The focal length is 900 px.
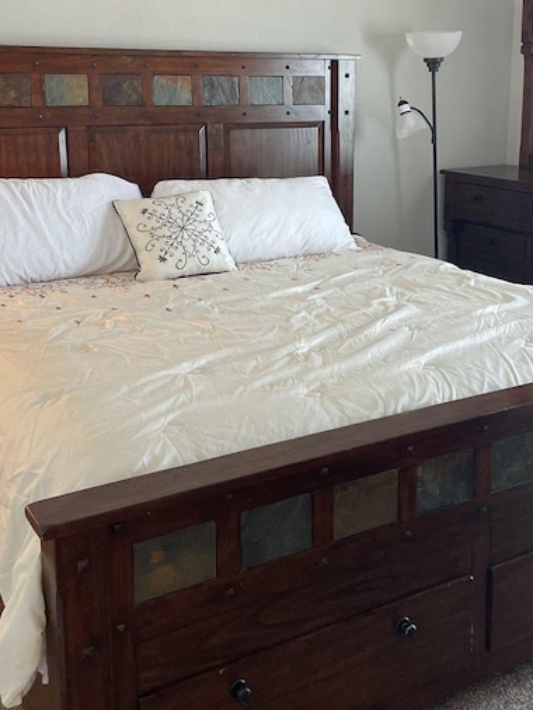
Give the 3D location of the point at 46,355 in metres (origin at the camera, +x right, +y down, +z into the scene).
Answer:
(-0.54, 0.00, 2.29)

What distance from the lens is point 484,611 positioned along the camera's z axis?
212 cm

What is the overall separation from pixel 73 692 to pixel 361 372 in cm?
91

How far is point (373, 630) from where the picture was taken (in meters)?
1.97

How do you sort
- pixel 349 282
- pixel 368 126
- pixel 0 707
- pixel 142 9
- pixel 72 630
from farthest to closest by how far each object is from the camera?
pixel 368 126 → pixel 142 9 → pixel 349 282 → pixel 0 707 → pixel 72 630

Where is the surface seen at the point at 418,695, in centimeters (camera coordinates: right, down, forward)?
(34, 76, 208)

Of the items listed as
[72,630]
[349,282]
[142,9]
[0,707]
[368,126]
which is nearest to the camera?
[72,630]

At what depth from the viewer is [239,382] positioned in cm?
207

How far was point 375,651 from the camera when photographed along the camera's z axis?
198 centimetres

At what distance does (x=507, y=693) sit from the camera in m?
2.24

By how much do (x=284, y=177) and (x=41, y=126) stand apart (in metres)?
1.07

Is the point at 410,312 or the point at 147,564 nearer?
the point at 147,564

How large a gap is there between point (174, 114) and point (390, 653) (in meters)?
2.42

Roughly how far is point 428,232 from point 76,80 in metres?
1.98

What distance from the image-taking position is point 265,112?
3.85 m

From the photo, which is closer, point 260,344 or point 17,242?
point 260,344

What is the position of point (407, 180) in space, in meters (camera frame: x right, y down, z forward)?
(0.71, -0.88, 4.45)

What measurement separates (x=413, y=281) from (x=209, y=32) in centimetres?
155

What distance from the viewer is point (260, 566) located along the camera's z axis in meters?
1.81

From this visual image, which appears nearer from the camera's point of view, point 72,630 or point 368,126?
point 72,630

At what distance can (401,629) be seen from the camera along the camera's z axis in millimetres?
1989

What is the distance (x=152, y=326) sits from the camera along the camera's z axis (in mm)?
2541

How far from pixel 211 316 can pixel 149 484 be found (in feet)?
3.37
